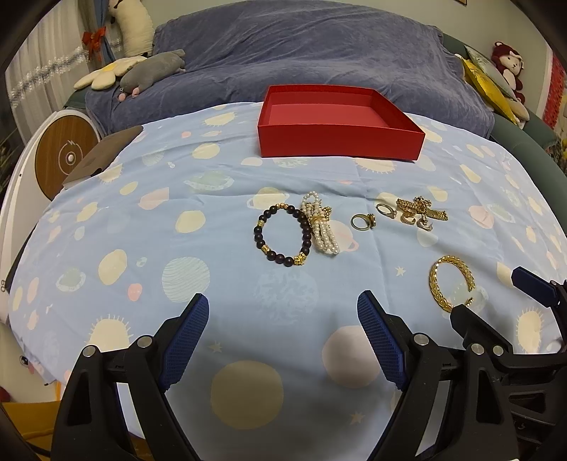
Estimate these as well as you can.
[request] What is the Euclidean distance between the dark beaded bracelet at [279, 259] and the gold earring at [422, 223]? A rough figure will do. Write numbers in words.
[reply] seventeen centimetres
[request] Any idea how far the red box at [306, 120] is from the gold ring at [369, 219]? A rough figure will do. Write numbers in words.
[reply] twenty-six centimetres
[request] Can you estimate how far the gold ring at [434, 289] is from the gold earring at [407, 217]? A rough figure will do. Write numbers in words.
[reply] nine centimetres
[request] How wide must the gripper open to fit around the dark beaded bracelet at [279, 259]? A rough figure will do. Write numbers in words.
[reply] six centimetres
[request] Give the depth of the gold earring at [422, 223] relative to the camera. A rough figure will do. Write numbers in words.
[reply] twenty-one centimetres
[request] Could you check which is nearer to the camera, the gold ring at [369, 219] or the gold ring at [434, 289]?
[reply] the gold ring at [434, 289]
